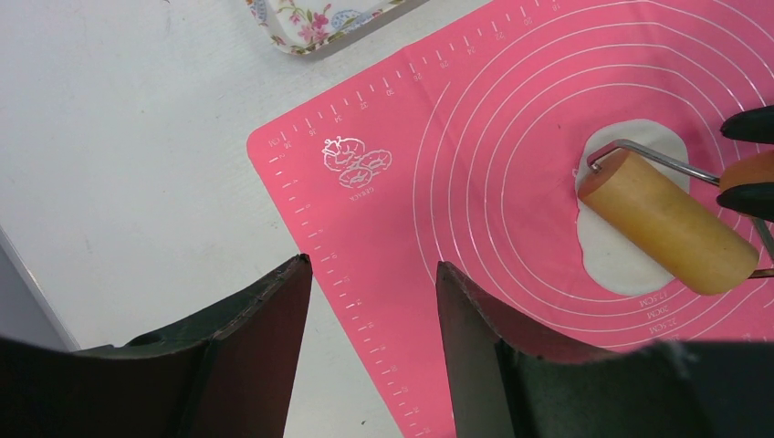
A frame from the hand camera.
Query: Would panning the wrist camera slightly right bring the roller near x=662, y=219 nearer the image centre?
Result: yes
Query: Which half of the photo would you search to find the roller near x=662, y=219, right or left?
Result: right
